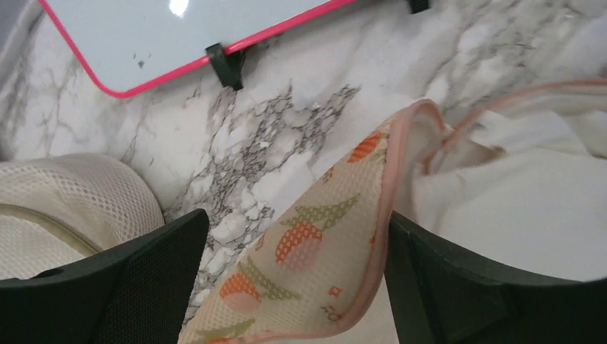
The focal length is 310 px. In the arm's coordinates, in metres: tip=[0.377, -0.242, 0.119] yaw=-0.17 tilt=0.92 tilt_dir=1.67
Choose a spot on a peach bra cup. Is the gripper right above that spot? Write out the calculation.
Peach bra cup: at (315, 243)
Spot straight below the gripper: (338, 199)
Offset right in the image ≈ 0.017 m (measured parallel to the ground, though from here the point appears left of the landing spot)
Offset up in the image ≈ -0.009 m
Image right, in the arm's axes = (cos(yaw), sin(yaw)) = (cos(-0.17), sin(-0.17)) = (0.986, -0.169)
Image up, in the arm's axes = (-sin(yaw), cos(yaw)) = (0.169, 0.986)
Move = offset right × image right + offset up × image up = 0.017 × (0.986, -0.169) + (-0.009) × (0.169, 0.986) = (0.015, -0.012) m
Target = tip + move = (0.377, -0.242) + (0.015, -0.012) = (0.392, -0.254) m
Length of the move = √(0.015² + (-0.012)²) = 0.019 m
Lined up (within 0.02 m)? 0.019 < 0.02, so yes
